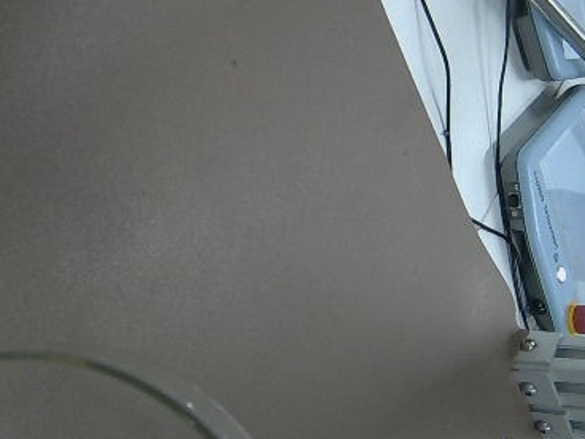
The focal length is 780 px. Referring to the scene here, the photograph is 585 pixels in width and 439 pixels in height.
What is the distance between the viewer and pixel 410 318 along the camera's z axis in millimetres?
382

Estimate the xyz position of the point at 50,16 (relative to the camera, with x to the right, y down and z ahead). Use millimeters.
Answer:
(-80, -67, 258)

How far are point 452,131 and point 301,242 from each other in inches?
12.61

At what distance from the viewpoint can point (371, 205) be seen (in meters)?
0.366

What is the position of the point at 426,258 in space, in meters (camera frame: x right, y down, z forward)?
(0.068, 0.020, 0.394)

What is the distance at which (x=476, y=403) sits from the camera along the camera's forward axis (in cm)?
41.7

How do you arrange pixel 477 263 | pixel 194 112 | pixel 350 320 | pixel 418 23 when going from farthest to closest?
pixel 418 23
pixel 477 263
pixel 350 320
pixel 194 112

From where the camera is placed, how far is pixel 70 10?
264mm

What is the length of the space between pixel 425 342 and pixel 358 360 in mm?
51

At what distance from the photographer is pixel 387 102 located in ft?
1.241

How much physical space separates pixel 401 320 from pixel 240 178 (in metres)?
0.119

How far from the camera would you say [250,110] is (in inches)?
12.48

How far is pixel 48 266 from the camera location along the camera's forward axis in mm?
252

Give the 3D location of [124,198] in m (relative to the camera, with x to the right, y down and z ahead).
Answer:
(-0.058, -0.008, 0.274)

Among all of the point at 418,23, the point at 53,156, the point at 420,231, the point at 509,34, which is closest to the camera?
the point at 53,156

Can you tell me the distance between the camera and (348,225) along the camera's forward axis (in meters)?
0.355

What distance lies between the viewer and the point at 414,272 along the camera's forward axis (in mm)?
387

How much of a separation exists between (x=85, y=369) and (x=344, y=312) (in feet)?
0.436

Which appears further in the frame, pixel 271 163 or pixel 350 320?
pixel 350 320

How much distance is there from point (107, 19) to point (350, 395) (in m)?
0.189

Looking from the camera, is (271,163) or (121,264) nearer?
(121,264)

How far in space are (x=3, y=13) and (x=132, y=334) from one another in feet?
0.372

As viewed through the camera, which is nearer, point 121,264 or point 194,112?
point 121,264
